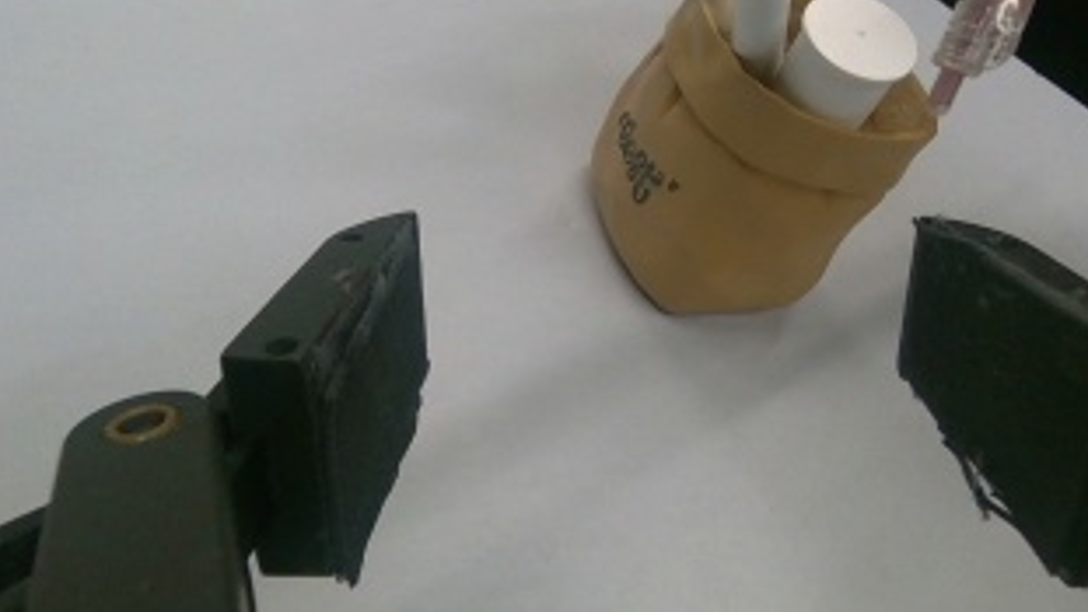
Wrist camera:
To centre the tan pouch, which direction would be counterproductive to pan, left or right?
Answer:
left
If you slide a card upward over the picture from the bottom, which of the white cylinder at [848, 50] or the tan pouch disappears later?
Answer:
the white cylinder
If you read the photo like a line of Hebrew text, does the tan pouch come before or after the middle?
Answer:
before
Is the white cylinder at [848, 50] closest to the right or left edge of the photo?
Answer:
right
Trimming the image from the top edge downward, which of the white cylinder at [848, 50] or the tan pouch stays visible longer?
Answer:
the tan pouch
